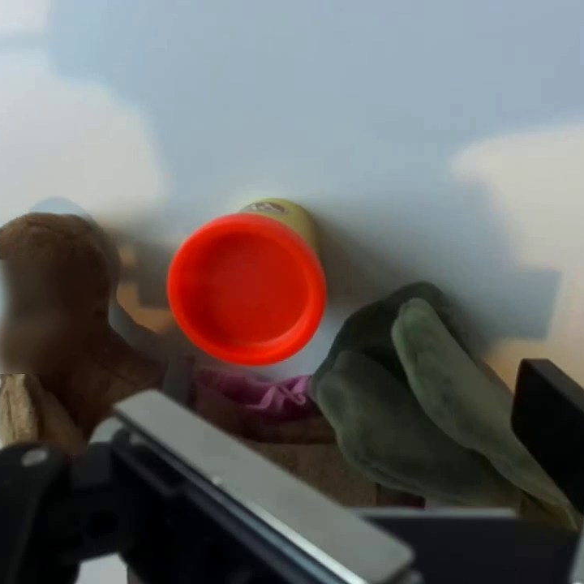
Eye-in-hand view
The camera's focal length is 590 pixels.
Q: Would a ruler show the round red lid as wider than 2.3 cm? (Y/N)
A: Y.
Q: Which of the fuzzy brown plush at column 65, row 300 or the floppy dark green plush at column 413, row 388 is the shorter distance from the camera?
A: The floppy dark green plush.
Q: If you stretched a string from the round red lid at column 250, row 285 straight to the fuzzy brown plush at column 65, row 300, how long would it be? (in centimetres)
A: 7.5 cm.
